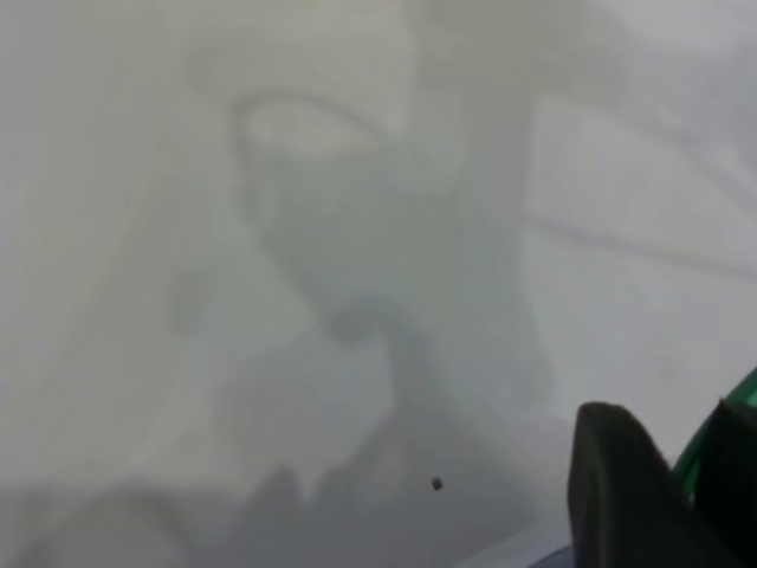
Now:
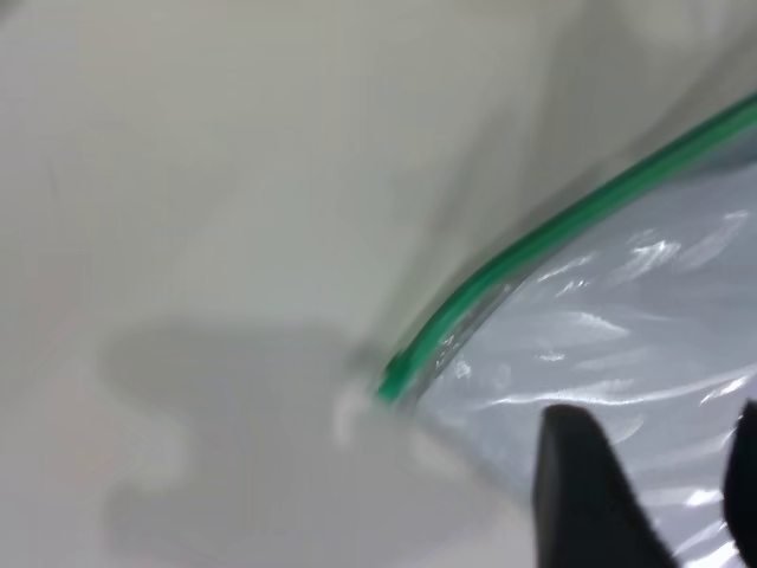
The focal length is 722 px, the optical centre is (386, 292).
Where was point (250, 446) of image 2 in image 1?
out of view
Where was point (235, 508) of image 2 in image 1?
out of view
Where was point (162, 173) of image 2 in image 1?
out of view
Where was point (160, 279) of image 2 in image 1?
out of view
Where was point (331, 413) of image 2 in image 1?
out of view
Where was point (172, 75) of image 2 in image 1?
out of view
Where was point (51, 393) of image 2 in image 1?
out of view
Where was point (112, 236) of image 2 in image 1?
out of view
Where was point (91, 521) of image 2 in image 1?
out of view
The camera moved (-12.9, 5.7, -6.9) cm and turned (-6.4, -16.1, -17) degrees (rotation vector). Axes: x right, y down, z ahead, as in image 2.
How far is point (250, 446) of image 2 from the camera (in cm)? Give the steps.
Match in image 1: out of view, so can't triangulate
Estimated depth ~ 29.3 cm
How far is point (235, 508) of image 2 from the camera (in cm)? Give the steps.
Match in image 1: out of view, so can't triangulate
Estimated depth ~ 29.1 cm
